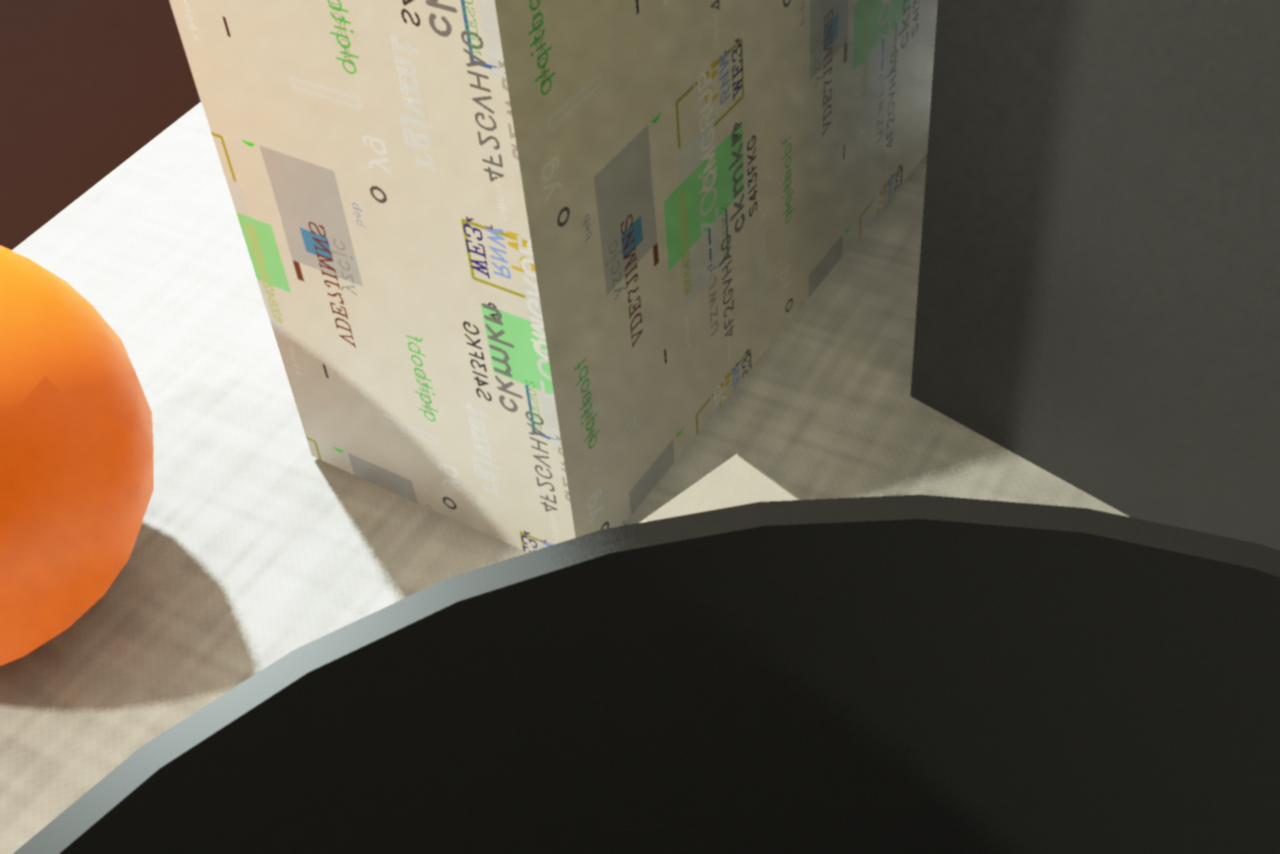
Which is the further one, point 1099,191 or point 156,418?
point 156,418

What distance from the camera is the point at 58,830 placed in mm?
125

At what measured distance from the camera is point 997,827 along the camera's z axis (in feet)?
0.57

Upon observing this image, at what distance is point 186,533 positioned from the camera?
0.911ft

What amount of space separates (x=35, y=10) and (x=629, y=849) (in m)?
1.40

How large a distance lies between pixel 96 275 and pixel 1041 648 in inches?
9.63

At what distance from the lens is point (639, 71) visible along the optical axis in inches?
8.78

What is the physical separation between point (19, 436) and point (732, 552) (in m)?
0.12

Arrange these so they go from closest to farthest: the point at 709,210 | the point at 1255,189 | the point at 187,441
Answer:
the point at 1255,189 < the point at 709,210 < the point at 187,441

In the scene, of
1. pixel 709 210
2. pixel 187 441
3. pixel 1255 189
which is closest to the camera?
pixel 1255 189

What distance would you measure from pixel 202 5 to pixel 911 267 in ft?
0.50

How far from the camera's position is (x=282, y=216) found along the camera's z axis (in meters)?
0.24

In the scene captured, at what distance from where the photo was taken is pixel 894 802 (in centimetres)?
17.3

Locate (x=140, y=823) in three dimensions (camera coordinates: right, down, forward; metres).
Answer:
(-0.041, 0.033, 0.129)

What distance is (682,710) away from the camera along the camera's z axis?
0.522ft

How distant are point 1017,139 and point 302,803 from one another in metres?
0.15

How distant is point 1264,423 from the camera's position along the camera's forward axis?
0.23 metres

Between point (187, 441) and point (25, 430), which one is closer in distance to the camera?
point (25, 430)

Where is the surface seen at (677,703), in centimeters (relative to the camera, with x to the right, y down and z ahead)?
(0.4, 2.8, 15.8)

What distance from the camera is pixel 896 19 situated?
0.30 m

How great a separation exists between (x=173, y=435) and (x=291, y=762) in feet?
0.56

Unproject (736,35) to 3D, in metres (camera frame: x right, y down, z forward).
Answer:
(0.015, -0.061, 0.245)

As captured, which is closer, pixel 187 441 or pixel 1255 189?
pixel 1255 189
